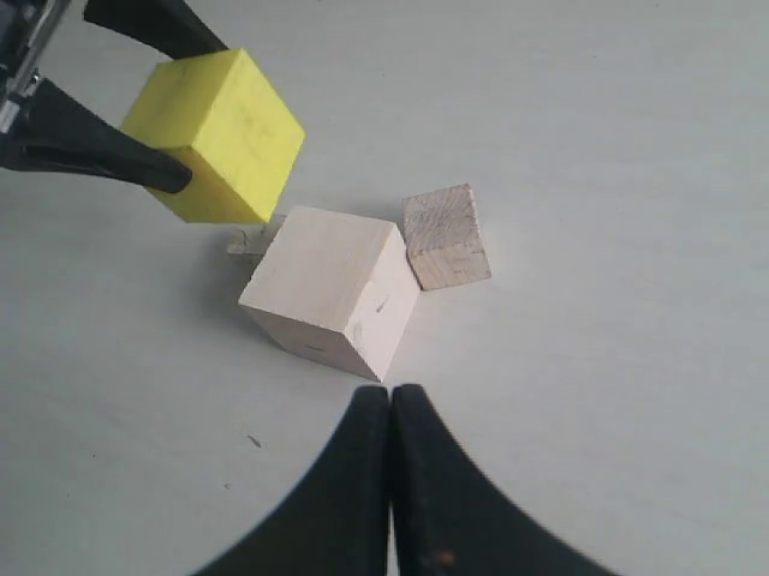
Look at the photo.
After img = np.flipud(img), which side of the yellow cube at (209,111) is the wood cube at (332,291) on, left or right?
right
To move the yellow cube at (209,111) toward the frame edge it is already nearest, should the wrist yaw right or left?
right
